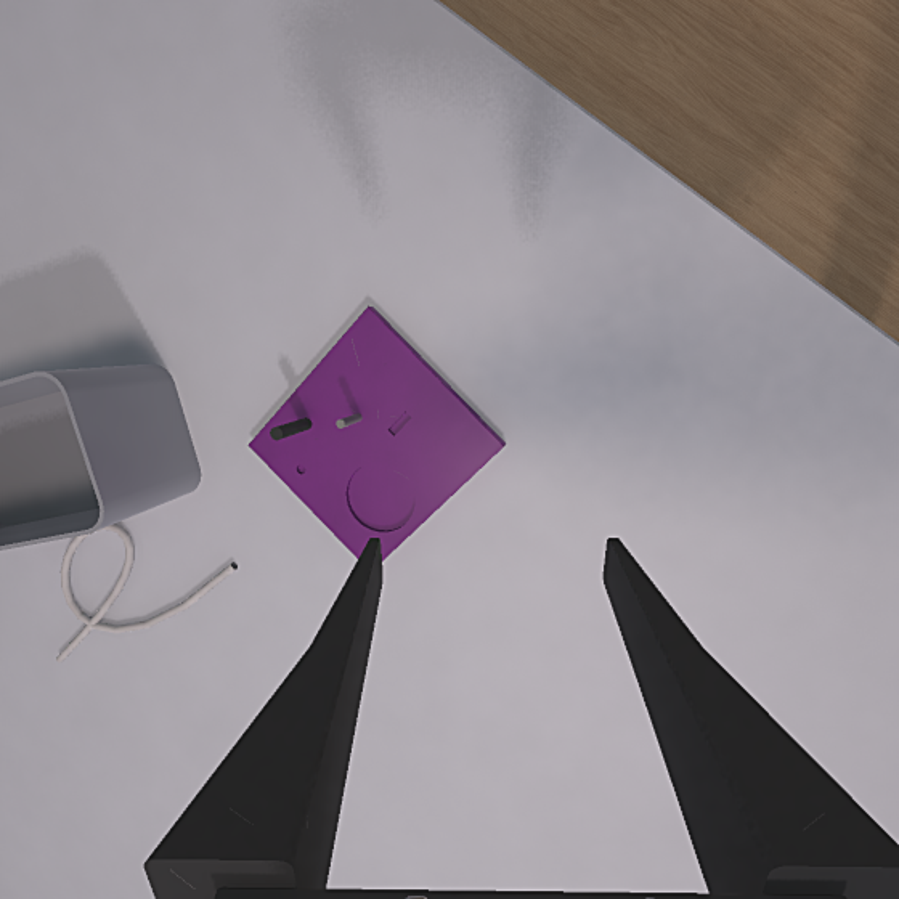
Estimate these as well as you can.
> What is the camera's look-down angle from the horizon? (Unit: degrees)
approximately 73°
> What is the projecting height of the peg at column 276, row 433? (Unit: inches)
approximately 1.5in
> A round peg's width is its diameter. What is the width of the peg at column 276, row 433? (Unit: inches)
approximately 0.3in
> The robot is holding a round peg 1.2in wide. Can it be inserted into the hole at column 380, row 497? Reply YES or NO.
YES
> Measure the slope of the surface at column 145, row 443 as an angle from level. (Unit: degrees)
approximately 90°
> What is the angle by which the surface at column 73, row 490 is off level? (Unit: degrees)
approximately 0°
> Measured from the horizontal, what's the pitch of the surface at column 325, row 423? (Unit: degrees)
approximately 0°
